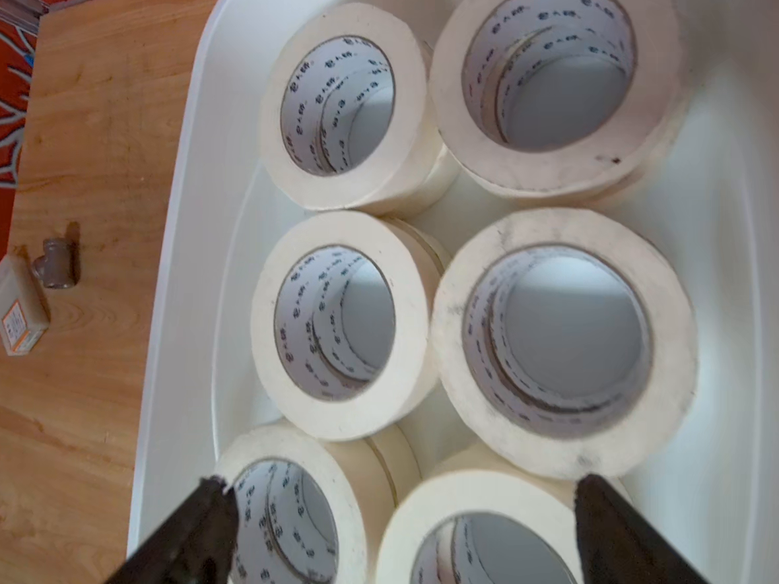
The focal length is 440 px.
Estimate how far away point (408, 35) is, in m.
0.255
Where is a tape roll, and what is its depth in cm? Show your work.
Pixel: (566, 429)
Edge pixels: (435, 353), (695, 333)
Span in the image = sqrt((695 - 435)^2 + (353 - 333)^2) = 261 px
Real span ≈ 11.1 cm
Depth = focal length * real span / span in the image = 440 * 11.1 / 261 = 18.7 cm
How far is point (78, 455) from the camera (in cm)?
44.4
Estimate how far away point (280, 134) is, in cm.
28.7
